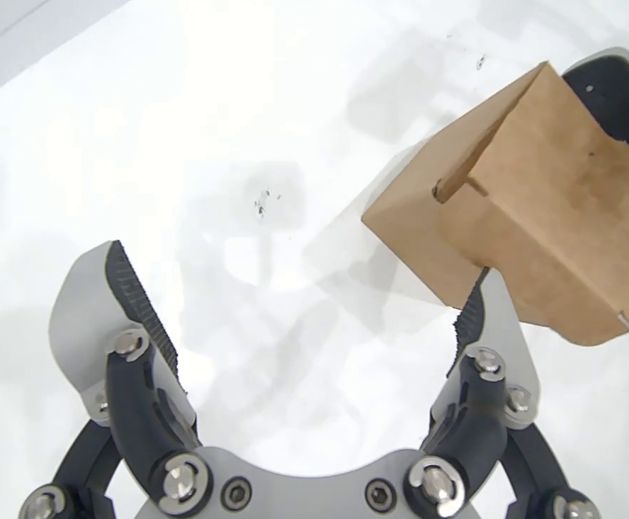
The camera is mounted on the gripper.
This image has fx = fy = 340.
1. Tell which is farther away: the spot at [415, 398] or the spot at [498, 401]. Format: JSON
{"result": "spot at [415, 398]"}
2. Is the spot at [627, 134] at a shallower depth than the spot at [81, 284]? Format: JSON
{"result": false}
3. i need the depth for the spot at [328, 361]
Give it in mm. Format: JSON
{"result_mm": 197}
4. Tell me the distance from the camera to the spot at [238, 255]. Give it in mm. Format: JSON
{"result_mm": 189}
